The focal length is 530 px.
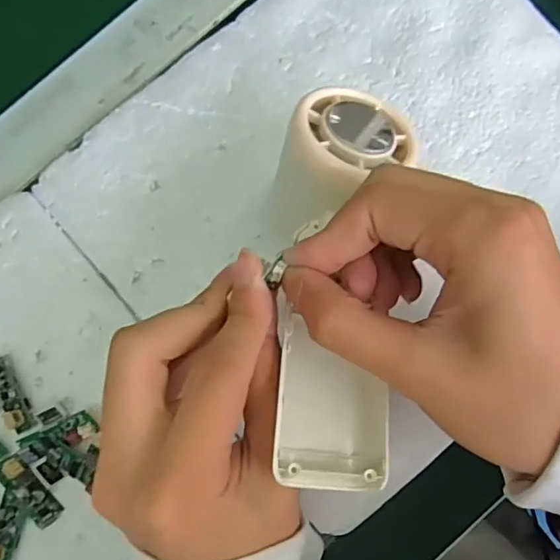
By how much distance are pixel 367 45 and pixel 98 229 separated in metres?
0.176

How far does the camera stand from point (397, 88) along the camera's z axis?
29.5cm

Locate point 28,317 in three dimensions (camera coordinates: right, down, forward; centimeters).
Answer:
(-12.8, 2.1, 28.8)

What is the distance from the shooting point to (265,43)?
30.9cm

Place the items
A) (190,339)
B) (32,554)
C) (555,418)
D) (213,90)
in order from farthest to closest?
(213,90) → (32,554) → (190,339) → (555,418)

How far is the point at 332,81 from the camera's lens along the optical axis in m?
0.300

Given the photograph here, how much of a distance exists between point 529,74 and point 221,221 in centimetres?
18.4

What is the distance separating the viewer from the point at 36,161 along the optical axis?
1.046 feet

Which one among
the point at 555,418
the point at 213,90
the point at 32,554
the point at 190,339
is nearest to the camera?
the point at 555,418

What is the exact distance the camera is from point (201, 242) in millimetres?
292

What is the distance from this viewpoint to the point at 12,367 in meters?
0.282

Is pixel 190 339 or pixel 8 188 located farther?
pixel 8 188

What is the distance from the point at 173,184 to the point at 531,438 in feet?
0.719

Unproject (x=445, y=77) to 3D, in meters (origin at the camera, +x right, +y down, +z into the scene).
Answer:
(0.091, -0.107, 0.293)

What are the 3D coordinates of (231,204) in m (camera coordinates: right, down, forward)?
(-0.024, -0.038, 0.294)

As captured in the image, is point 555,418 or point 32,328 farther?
point 32,328

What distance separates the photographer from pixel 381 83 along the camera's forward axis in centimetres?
29.7

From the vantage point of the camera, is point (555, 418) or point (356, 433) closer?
point (555, 418)

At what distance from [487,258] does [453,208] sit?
1.9 centimetres

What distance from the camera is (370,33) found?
306 millimetres

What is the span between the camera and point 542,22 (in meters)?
0.292

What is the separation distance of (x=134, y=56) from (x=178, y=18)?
33mm

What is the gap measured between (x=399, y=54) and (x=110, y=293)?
20.2cm
